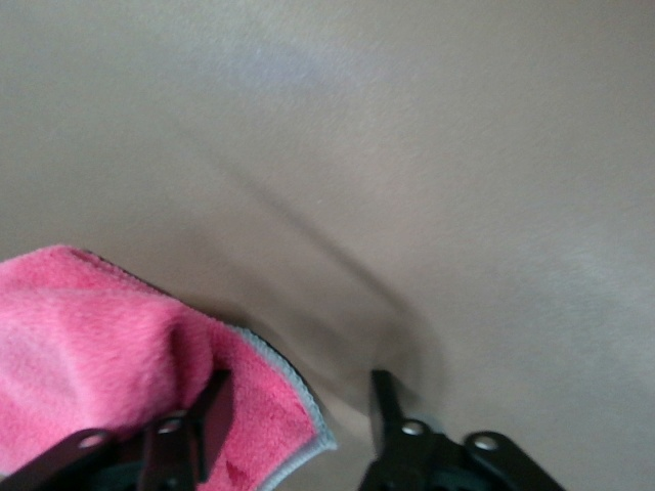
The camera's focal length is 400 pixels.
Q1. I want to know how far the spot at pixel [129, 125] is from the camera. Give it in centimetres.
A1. 14.9cm.

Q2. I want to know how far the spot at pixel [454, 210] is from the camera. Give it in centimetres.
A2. 13.7cm.

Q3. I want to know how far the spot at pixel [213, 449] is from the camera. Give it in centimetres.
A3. 13.4cm.

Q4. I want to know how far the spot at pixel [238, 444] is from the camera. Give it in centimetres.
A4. 14.9cm.

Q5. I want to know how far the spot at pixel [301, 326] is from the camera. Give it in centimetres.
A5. 15.2cm.

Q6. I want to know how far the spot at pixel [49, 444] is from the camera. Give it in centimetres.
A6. 13.8cm.

